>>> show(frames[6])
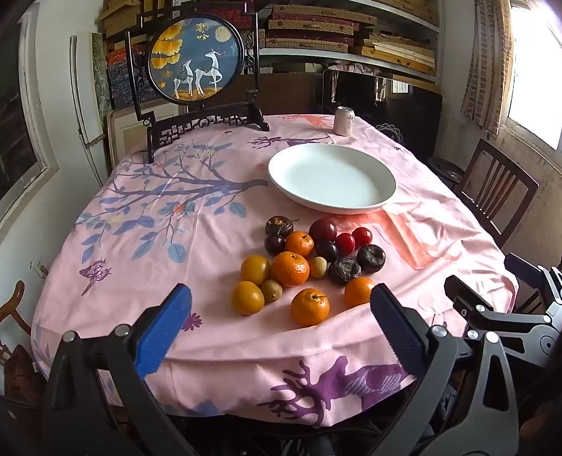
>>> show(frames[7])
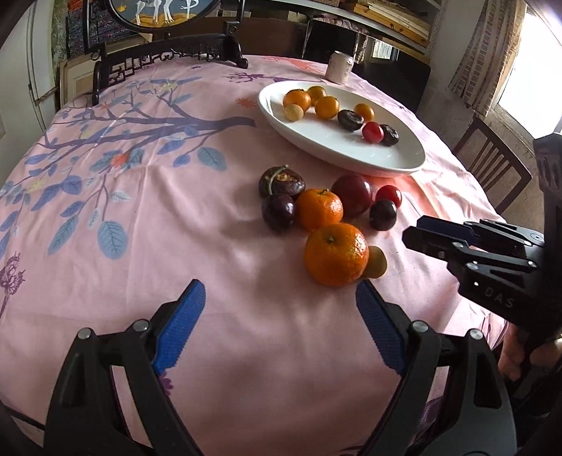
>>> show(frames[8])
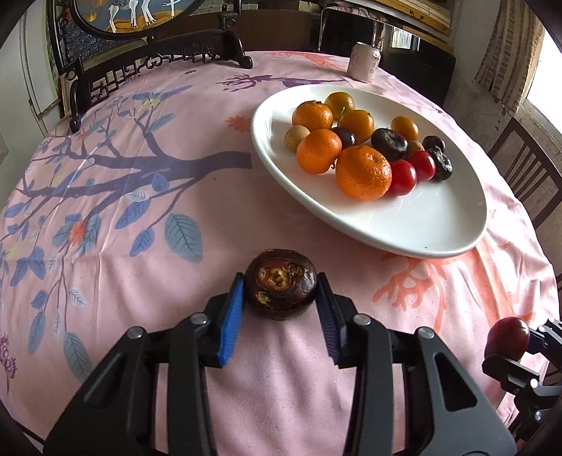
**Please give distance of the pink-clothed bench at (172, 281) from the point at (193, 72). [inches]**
17.0 in

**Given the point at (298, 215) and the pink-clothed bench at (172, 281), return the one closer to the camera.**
the pink-clothed bench at (172, 281)

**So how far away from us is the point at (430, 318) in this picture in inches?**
4.8 in

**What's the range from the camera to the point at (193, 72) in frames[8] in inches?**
13.5 in

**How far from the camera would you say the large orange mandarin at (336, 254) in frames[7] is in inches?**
5.3 in

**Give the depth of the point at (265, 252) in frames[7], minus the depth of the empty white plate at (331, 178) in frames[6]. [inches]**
-10.8 in

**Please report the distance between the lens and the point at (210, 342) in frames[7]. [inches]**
4.5 in

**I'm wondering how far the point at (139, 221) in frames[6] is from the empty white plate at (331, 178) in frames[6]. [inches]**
15.1 in

